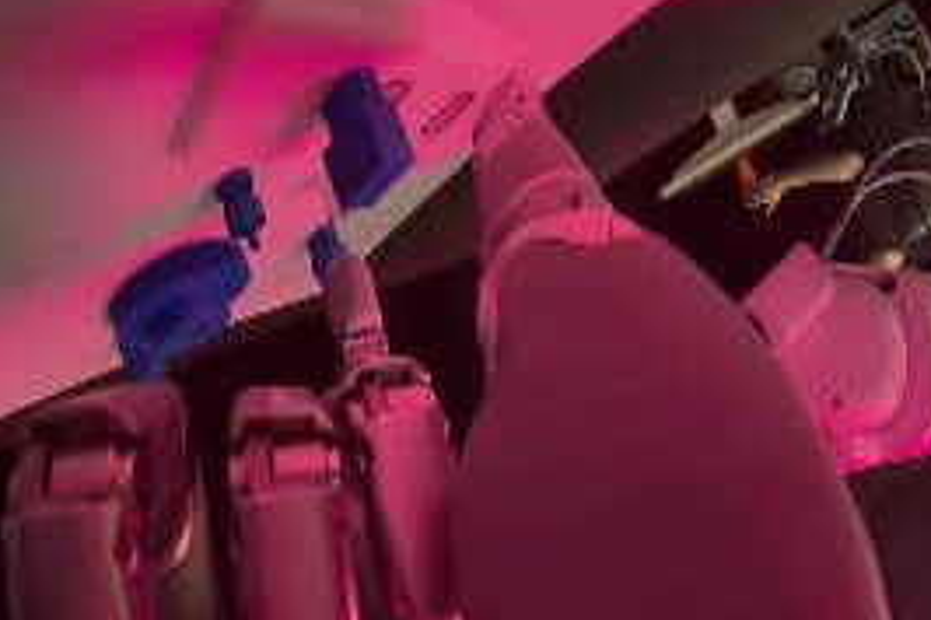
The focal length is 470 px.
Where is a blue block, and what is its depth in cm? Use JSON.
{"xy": [365, 131], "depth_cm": 11.0}
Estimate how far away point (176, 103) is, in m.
0.095
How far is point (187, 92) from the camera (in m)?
0.094
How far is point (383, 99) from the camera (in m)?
0.115
